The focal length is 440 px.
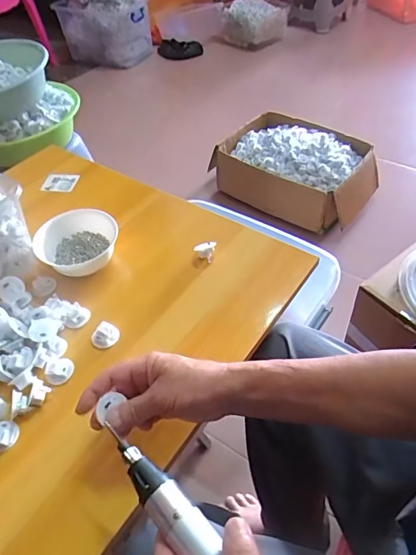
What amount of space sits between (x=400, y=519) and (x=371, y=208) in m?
0.999

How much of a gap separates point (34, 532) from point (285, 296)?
38.1cm

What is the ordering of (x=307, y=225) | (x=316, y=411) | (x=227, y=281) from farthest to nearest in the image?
(x=307, y=225) → (x=227, y=281) → (x=316, y=411)

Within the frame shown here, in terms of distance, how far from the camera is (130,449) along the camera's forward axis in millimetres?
385

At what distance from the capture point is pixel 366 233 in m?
1.243

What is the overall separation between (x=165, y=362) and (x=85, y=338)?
0.569 ft

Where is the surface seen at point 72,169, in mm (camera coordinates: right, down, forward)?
(-244, -196, 800)

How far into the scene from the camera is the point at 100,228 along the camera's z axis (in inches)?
25.78

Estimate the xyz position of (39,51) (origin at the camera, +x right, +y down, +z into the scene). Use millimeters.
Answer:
(-401, -540, 1058)

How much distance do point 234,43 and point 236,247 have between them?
1.617 m

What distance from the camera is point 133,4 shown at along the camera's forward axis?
5.972 ft

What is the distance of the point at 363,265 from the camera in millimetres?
1240

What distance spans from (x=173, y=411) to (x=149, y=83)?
1749 mm

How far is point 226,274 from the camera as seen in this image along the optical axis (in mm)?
616

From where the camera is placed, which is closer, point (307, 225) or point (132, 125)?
point (307, 225)

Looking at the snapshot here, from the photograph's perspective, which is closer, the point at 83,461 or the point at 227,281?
the point at 83,461

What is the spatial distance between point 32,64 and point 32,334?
821mm

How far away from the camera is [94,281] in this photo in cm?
62.2

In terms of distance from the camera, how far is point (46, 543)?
0.419 metres

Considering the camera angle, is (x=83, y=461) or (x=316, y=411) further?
(x=83, y=461)

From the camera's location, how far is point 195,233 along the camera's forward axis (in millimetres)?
651

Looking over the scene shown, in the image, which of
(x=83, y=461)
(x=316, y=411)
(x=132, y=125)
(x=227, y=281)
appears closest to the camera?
(x=316, y=411)

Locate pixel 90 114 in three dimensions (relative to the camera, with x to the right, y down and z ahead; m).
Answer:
(-0.498, -0.692, 1.872)
